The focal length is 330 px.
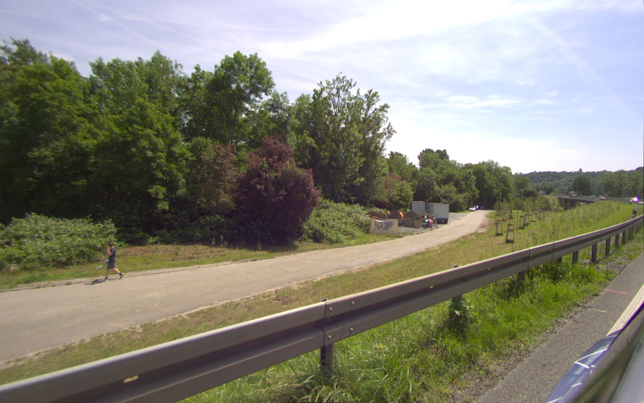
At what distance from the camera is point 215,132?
4860 centimetres

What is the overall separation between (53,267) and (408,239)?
29009 millimetres

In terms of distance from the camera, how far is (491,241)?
32186 mm

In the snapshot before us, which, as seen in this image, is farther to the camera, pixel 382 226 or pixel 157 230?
pixel 382 226

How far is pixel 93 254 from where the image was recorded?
60.2ft

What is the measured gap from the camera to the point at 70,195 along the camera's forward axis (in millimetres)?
25049

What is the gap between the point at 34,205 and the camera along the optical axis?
88.5 feet

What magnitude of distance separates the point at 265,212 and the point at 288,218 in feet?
6.82

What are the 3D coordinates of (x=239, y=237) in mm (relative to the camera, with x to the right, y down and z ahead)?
(-6336, 3161, 27146)

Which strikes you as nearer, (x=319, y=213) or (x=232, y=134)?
(x=319, y=213)

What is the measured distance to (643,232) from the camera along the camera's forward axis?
15.5 m

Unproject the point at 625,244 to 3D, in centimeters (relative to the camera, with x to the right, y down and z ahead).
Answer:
(1042, 154, 1127)

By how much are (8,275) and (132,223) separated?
30.7ft

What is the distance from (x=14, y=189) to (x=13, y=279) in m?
13.9

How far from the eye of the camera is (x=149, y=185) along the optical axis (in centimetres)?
2380

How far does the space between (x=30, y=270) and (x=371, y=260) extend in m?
18.7

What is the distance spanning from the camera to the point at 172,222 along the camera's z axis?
2648 cm

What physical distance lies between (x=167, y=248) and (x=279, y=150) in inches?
461

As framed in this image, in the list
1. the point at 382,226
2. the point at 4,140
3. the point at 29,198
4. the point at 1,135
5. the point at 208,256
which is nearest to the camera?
the point at 208,256

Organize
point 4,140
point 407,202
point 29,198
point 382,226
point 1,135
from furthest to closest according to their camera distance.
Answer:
point 407,202 → point 382,226 → point 29,198 → point 1,135 → point 4,140

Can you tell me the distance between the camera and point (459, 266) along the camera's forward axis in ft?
68.1

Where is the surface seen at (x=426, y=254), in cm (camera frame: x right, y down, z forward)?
(835, 423, 2566)
